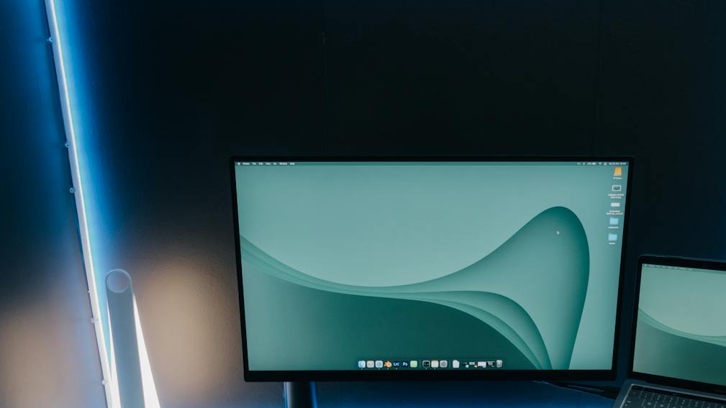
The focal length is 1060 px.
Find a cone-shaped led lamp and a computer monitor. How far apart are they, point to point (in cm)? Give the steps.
Cone-shaped led lamp: pixel (134, 394), depth ≈ 160.1 cm
Computer monitor: pixel (427, 270), depth ≈ 158.4 cm
Gap in the image plane ≈ 48.4 cm
Depth gap = 160.1 − 158.4 = 1.7 cm
Distance = √(gap in the image plane² + depth gap²) = √(48.4² + 1.7²) = 48.4 cm
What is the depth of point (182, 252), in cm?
173.1
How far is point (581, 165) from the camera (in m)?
1.542
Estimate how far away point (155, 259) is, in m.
1.734
